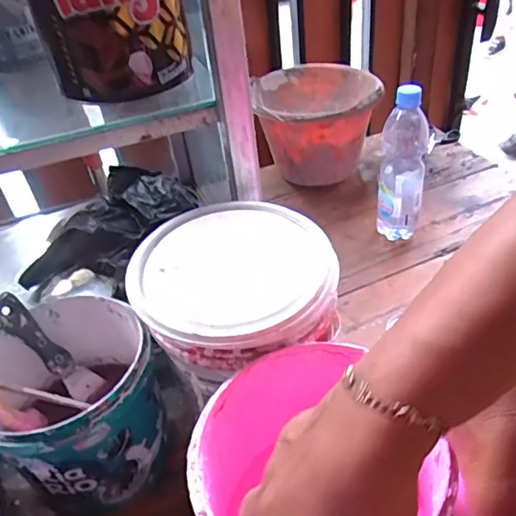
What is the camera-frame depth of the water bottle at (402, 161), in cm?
78.6
